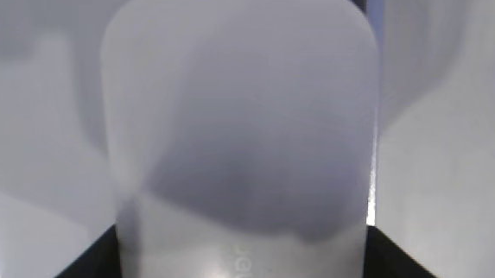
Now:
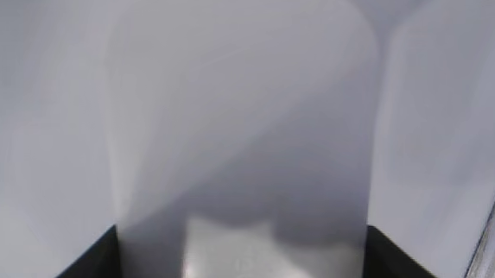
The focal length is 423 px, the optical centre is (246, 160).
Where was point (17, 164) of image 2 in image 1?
out of view
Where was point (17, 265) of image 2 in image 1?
out of view
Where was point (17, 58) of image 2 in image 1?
out of view
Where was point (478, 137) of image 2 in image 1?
out of view
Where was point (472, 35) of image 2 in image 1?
out of view
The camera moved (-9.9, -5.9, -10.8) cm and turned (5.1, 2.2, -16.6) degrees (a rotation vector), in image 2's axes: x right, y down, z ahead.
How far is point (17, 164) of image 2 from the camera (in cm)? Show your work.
Same point in image 1: out of view, so can't triangulate
Estimated depth ≈ 23.2 cm
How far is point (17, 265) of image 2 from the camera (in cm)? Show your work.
Same point in image 1: out of view, so can't triangulate
Estimated depth ≈ 25.0 cm
